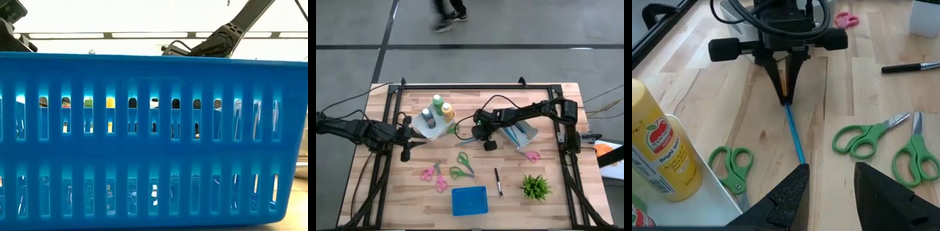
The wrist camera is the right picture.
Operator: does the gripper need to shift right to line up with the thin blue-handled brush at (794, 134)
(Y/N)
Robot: N
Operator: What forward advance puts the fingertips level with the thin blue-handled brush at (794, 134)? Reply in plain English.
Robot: Close to 221 mm.
